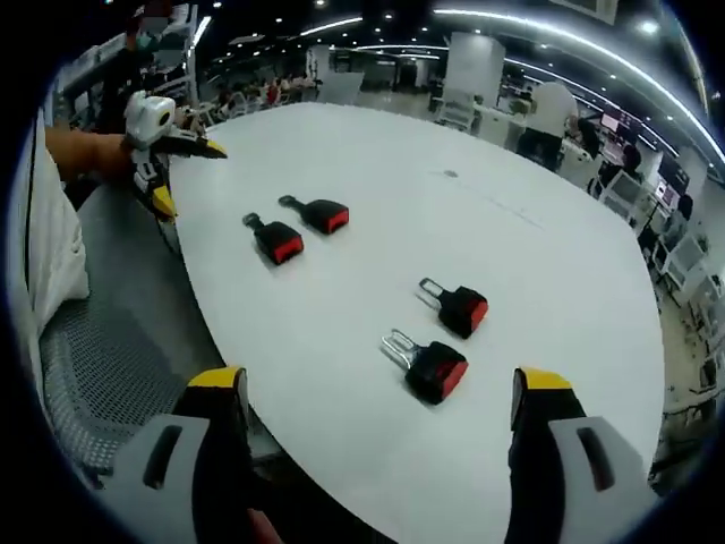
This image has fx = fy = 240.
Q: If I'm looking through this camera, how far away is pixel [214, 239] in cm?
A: 33
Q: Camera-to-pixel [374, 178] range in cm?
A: 53
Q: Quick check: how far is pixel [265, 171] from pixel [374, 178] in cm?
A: 26
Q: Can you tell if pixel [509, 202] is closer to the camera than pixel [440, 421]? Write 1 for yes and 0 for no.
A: 0
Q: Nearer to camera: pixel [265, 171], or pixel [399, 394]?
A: pixel [399, 394]
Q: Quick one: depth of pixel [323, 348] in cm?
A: 24
